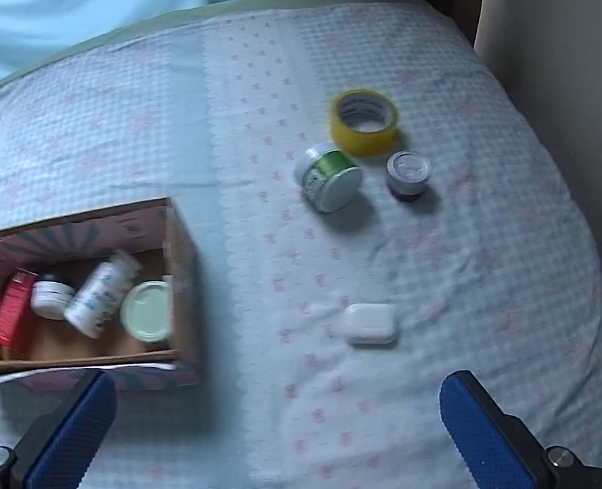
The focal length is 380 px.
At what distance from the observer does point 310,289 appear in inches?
16.53

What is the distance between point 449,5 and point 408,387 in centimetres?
84.5

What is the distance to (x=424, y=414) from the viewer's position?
34.6 centimetres

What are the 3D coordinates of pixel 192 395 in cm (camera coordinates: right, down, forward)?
(-11.3, 15.8, 36.7)

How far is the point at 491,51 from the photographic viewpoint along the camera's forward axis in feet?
2.480

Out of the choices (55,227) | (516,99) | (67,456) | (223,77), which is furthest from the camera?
(516,99)

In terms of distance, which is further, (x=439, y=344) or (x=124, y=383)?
(x=439, y=344)

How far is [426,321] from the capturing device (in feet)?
1.296

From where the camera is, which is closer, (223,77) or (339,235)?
(339,235)

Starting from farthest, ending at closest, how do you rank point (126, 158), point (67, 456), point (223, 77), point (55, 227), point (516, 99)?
point (516, 99) > point (223, 77) > point (126, 158) > point (55, 227) > point (67, 456)

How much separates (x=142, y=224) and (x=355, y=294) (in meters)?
0.246

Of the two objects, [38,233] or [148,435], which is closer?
[148,435]

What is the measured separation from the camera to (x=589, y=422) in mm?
322

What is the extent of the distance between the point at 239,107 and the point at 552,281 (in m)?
0.496

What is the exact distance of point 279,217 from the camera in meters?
0.461

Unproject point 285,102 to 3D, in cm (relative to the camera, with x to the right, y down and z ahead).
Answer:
(-2.1, -21.1, 54.2)

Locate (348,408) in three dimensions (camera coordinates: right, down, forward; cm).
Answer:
(5.0, 16.4, 35.7)

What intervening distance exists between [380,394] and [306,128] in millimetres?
357

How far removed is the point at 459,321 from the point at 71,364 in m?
0.398

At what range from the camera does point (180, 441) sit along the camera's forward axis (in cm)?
34.4

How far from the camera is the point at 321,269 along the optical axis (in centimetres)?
43.0

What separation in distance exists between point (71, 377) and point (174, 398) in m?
0.112

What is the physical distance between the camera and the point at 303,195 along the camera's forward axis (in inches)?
18.64
